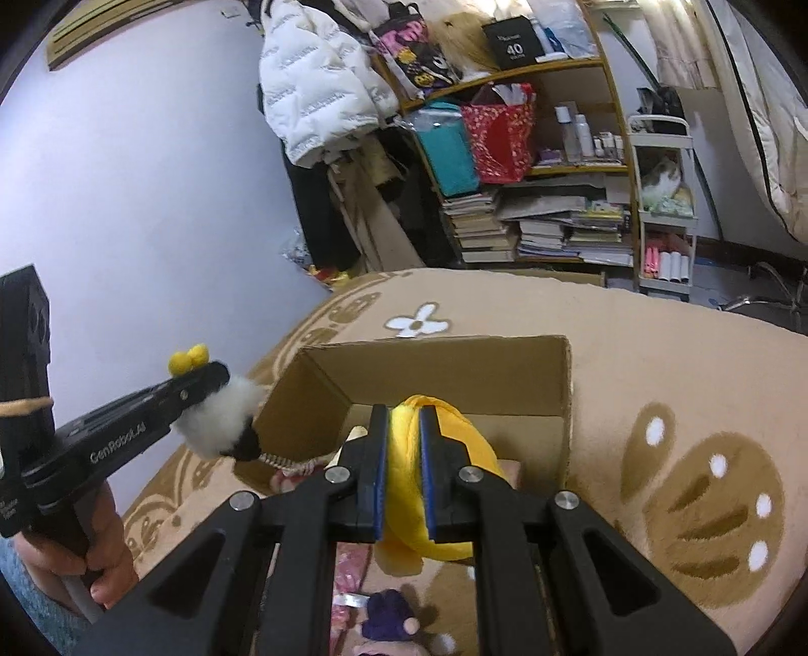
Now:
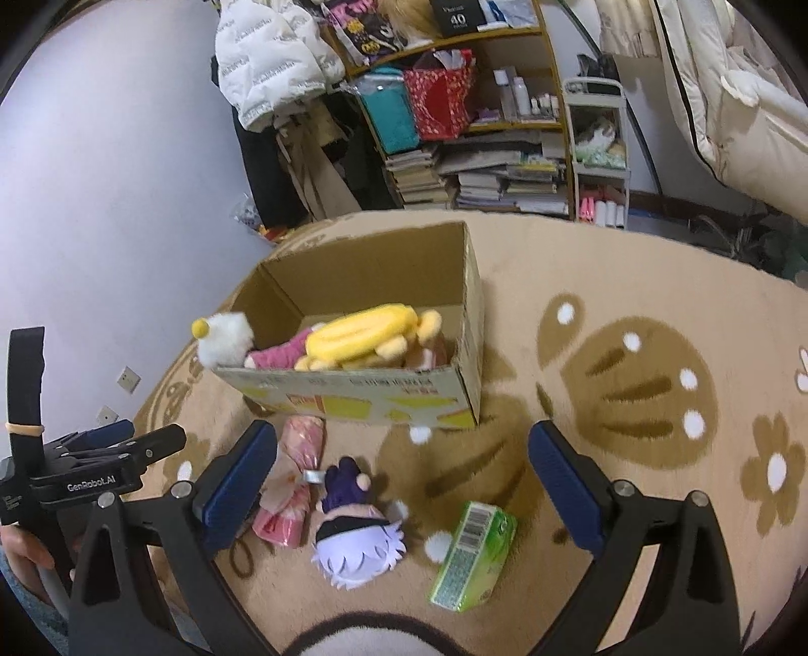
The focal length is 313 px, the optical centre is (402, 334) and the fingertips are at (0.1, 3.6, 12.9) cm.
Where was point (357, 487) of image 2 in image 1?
[403, 630]
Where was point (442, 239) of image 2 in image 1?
[537, 354]
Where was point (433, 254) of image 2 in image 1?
[525, 367]
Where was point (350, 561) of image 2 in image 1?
out of view
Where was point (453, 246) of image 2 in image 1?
[551, 362]
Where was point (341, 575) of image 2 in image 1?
out of view
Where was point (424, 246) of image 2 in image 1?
[515, 358]
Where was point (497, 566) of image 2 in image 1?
out of view
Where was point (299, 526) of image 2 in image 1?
[334, 641]
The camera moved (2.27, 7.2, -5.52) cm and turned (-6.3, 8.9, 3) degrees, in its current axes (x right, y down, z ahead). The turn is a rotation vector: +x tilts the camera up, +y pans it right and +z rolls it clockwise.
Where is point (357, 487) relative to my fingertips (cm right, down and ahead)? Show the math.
In image 1: (403, 630)
Lens distortion: too large to triangulate
Depth ≈ 22.3 cm
Right of the camera ≈ -3.6 cm
Down from the camera ≈ 12.0 cm
Offset = (right, down, depth) - fingertips = (-3.6, 12.0, 22.3) - (0.1, 3.6, 12.9) = (-3.7, 8.4, 9.4) cm
If I closed now, would that point be between the fingertips? no
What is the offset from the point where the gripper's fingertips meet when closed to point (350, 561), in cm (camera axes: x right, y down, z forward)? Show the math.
In image 1: out of view, so can't triangulate
Depth ≈ 17.6 cm
Right of the camera ≈ -3.7 cm
Down from the camera ≈ 16.1 cm
Offset = (right, down, depth) - fingertips = (-3.7, 16.1, 17.6) - (0.1, 3.6, 12.9) = (-3.8, 12.5, 4.7) cm
If I closed now, would that point be between the fingertips? no
